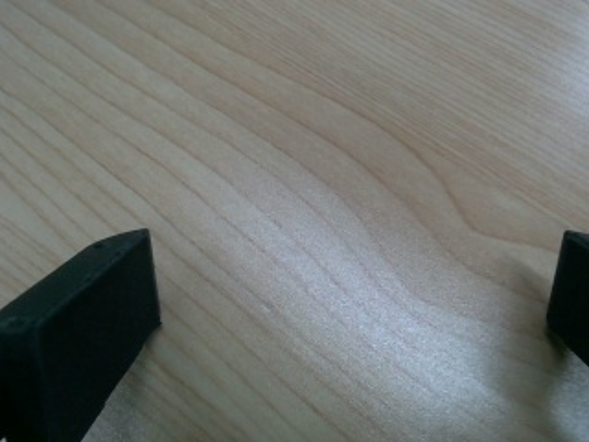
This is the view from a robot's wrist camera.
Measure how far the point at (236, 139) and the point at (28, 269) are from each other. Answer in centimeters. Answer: Roughly 6.5 cm in a straight line.
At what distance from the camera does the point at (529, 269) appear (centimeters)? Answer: The point at (529, 269) sits about 9.9 cm away.
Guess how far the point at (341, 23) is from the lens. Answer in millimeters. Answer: Estimated at 138 mm.
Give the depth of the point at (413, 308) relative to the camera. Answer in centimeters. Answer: It's about 9.7 cm away.
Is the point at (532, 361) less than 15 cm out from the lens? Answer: yes
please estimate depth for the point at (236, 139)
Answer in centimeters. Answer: 12.0 cm, roughly.
